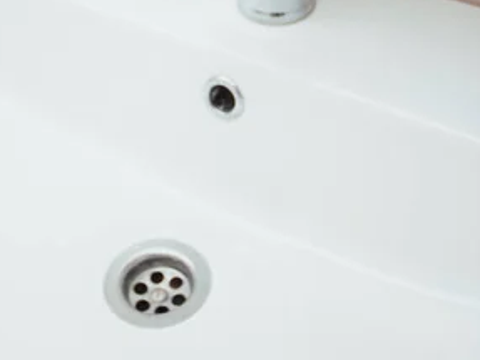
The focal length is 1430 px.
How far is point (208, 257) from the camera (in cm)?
87.1
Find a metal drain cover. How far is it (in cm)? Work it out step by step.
Position in the image: (158, 283)
Edges: (106, 292), (208, 275)
Span in pixels = √((208 - 106)² + (292 - 275)²) = 103 px
True span ≈ 6.2 cm
Distance from the camera = focal length × true span / span in pixels = 1430 × 6.2 / 103 = 86.1 cm
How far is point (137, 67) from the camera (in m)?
0.89
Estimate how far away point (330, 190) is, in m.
0.85
